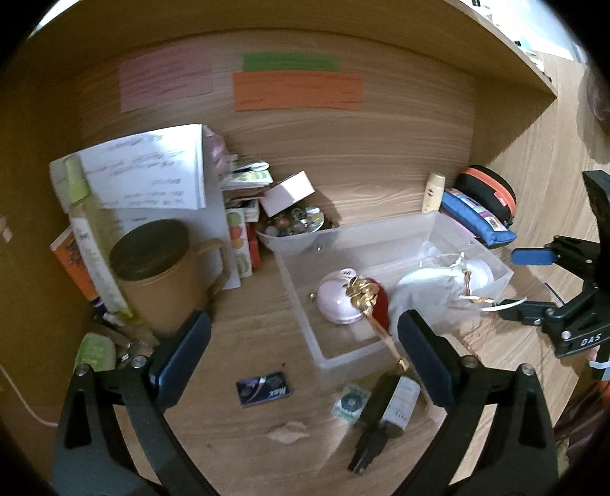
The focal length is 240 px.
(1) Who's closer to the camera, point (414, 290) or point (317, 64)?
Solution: Point (414, 290) is in front.
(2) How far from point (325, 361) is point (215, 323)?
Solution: That's roughly 161 millimetres.
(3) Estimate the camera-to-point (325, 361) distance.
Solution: 145 millimetres.
